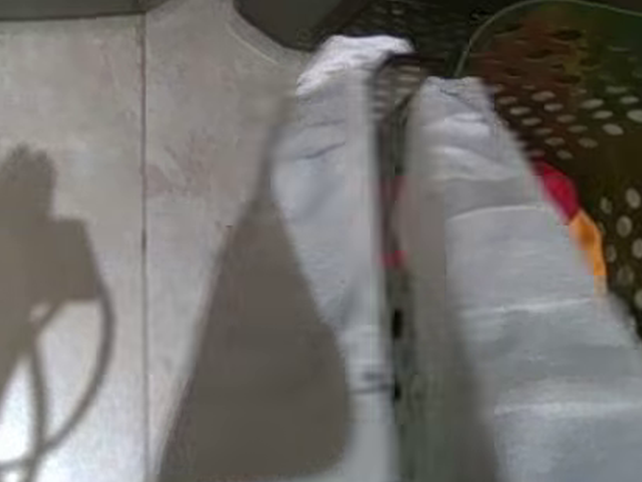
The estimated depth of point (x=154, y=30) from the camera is 770 mm.
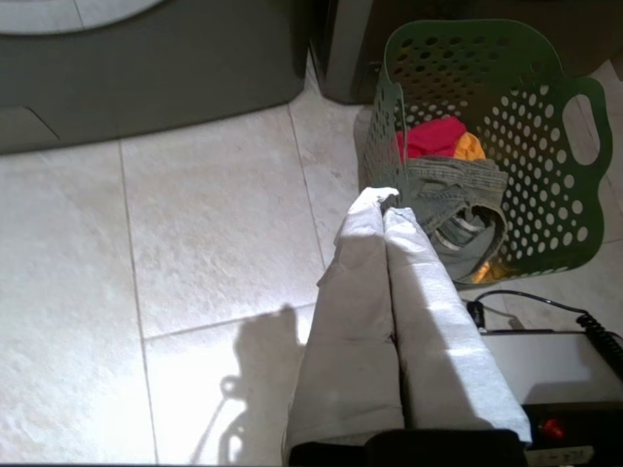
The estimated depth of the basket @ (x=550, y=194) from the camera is 643 mm.
